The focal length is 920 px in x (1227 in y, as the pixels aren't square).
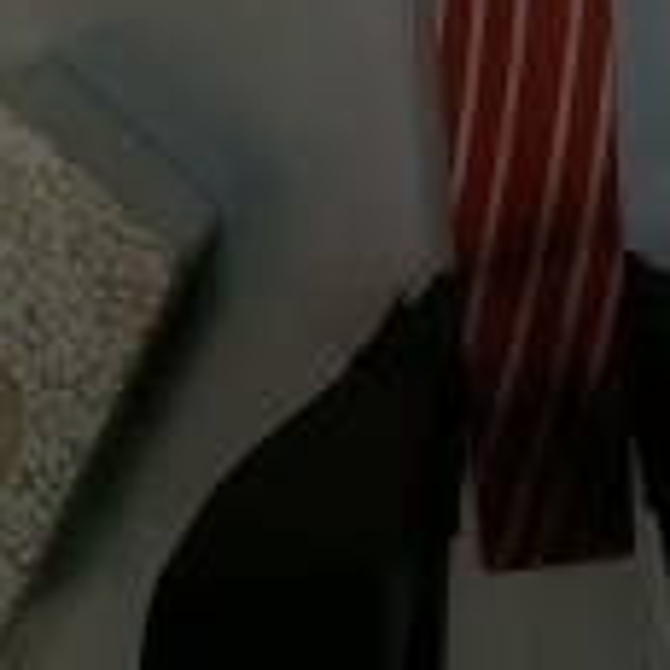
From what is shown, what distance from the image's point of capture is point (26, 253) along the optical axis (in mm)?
145

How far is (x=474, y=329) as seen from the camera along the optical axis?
4.87 inches

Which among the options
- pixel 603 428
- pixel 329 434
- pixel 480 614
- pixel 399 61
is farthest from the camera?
pixel 480 614

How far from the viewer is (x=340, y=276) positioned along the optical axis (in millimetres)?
157

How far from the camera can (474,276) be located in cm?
12.2

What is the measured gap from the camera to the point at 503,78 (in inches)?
4.54

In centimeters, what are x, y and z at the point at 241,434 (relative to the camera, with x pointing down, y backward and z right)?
(1.3, -16.8, -1.6)

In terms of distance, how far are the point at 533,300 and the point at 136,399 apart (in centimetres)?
7.8

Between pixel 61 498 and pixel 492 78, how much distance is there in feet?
0.278

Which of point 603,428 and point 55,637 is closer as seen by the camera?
point 603,428

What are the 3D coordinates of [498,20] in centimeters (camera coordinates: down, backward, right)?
(-3.0, -11.4, 2.1)

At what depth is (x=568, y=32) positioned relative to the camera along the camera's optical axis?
112 mm

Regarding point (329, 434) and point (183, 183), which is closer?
point (329, 434)

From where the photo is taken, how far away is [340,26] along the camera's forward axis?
147mm

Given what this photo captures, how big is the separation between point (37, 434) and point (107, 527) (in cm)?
2.9

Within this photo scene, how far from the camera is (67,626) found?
18.4 centimetres

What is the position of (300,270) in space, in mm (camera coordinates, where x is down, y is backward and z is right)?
(-8, -158, -6)

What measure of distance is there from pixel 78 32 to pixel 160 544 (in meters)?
0.069

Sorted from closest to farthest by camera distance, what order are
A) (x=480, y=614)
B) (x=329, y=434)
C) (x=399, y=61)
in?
(x=329, y=434)
(x=399, y=61)
(x=480, y=614)

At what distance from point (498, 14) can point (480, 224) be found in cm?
2.1

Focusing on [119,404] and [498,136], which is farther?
[119,404]

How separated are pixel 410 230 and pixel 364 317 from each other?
0.56 inches

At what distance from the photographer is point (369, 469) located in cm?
9.1
